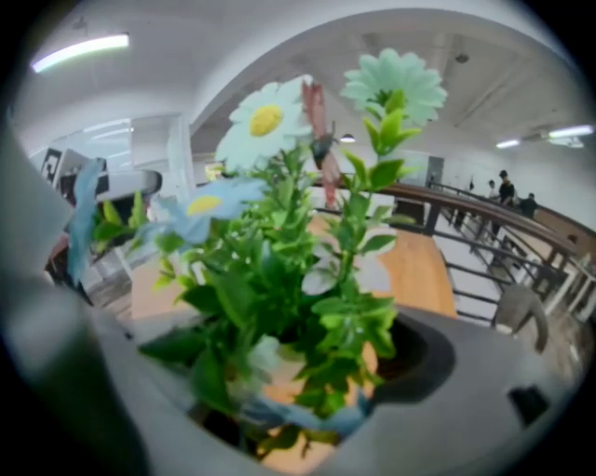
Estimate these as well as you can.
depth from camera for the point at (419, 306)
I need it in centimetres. Estimated at 26.1 centimetres.
